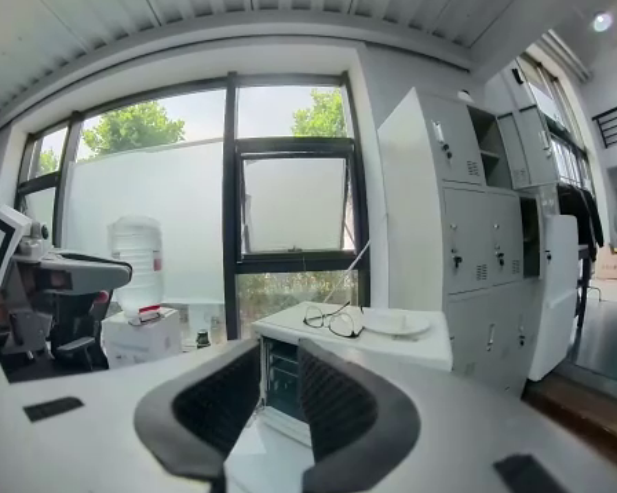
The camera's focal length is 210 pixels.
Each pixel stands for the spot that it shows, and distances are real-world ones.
A straight line from the point at (172, 204) to the point at (270, 300) would be 1.01 meters long.
The depth gap between the point at (108, 351) and the farther point at (247, 317) is 0.76 meters.
The Euclidean distance from the point at (276, 139) to the point at (248, 150) measures 0.21 meters.
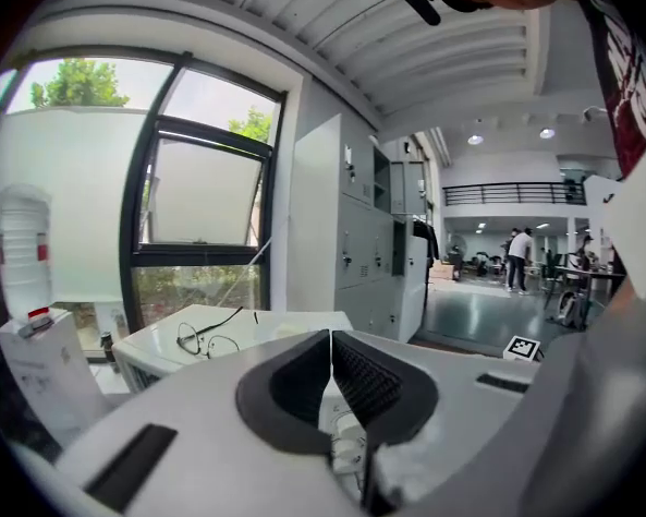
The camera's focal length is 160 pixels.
A straight line from the point at (248, 335) to the point at (429, 249) would be 3.05 meters long.
The depth gap between the point at (202, 312) and the farther point at (429, 145) is 3.62 meters.
The Euclidean distance from the point at (429, 145) to the point at (233, 185) measures 5.78 meters.
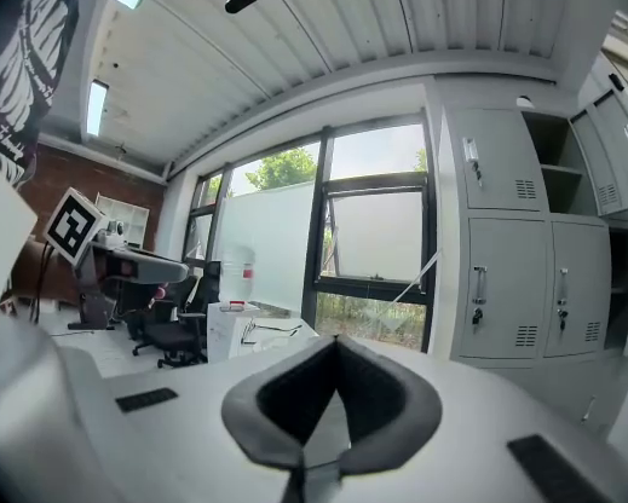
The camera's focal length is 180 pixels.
A straight line from the point at (488, 365) to the point at (470, 108) would be 0.89 meters long.
The depth gap between the point at (456, 266) and the farther point at (280, 161) is 1.54 meters.
The Euclidean distance from the point at (456, 266) to the point at (421, 203) measures 0.96 meters.
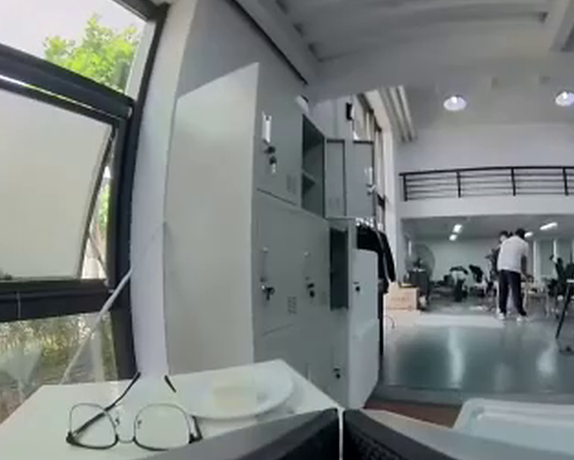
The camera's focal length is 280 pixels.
A straight line from the point at (446, 277) to the point at (143, 352) would be 5.31 meters long.
The depth gap between the point at (298, 367) and the farther point at (422, 341) is 1.79 meters.
The Euclidean distance from the point at (298, 367) to the point at (551, 297) measures 5.07 meters.
